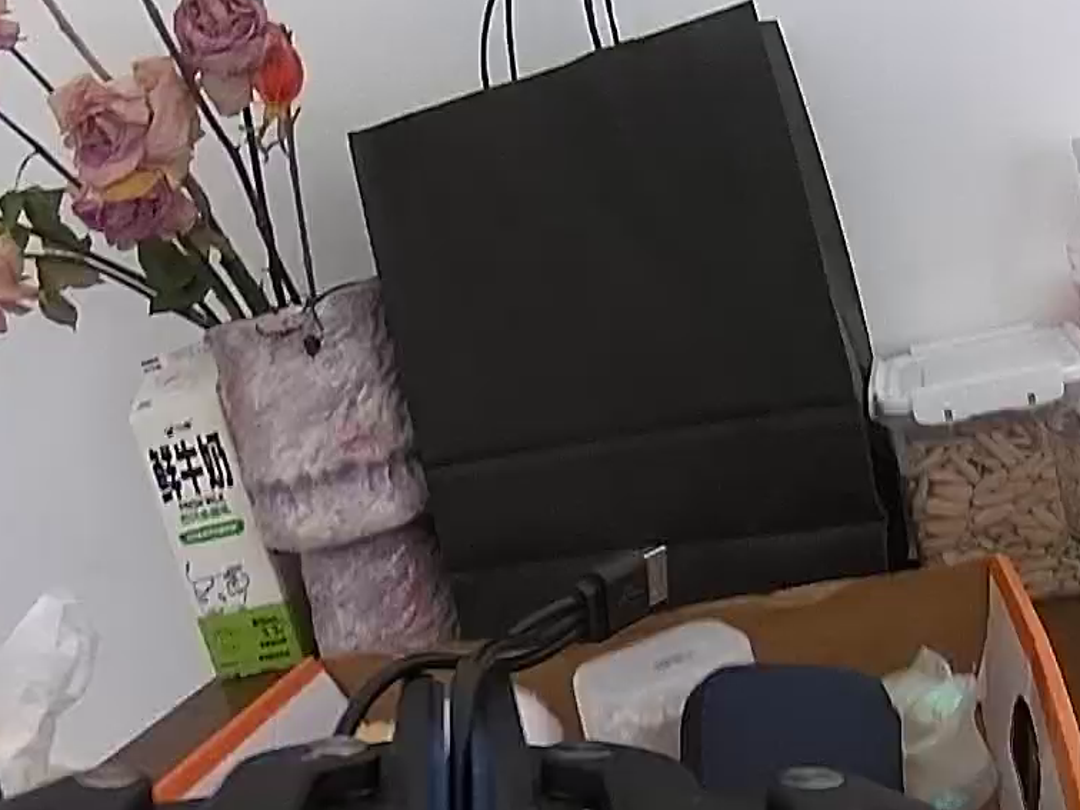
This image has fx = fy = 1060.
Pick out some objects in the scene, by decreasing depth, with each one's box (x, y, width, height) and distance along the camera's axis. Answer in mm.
milk carton: [131, 343, 179, 334]; 728 mm
pink marbled vase: [207, 281, 247, 370]; 629 mm
dried pink rose: [71, 170, 128, 79]; 556 mm
dried pink rose: [131, 56, 68, 127]; 542 mm
dried pink rose: [50, 74, 101, 116]; 519 mm

